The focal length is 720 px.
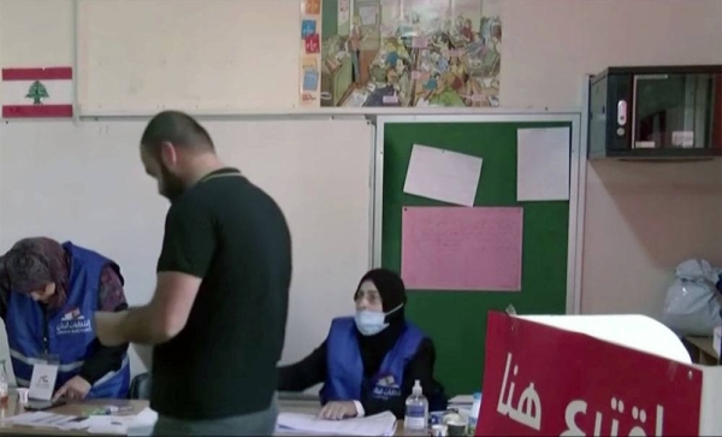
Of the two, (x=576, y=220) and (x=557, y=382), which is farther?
(x=576, y=220)

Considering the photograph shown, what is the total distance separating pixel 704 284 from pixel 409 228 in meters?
1.26

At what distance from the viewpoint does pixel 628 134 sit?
2.81 meters

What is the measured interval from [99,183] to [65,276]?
2.64 ft

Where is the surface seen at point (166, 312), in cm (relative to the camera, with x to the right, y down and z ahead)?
(-43, 21, 159)

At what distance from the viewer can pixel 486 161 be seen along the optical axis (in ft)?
10.5

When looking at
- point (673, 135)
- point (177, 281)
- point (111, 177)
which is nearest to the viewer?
point (177, 281)

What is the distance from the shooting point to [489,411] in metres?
1.42

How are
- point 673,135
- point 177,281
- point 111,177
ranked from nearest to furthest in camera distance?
point 177,281 < point 673,135 < point 111,177

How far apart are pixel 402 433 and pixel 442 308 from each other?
3.39 ft

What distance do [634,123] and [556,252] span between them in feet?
2.22

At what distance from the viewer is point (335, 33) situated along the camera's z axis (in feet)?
10.8

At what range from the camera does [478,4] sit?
320 centimetres

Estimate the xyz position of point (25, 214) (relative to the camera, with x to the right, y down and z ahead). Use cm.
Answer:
(-162, -2, 347)

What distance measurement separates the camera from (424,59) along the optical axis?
324cm

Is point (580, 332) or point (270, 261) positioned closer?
point (580, 332)

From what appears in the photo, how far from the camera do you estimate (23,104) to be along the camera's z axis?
3486mm

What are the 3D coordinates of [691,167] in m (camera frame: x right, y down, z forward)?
(1.43, -0.22, 3.11)

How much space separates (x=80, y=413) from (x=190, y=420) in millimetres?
999

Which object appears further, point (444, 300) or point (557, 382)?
point (444, 300)

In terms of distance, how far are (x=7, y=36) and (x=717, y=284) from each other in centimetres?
344

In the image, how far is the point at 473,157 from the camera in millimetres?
3219

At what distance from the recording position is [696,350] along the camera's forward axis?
292 centimetres
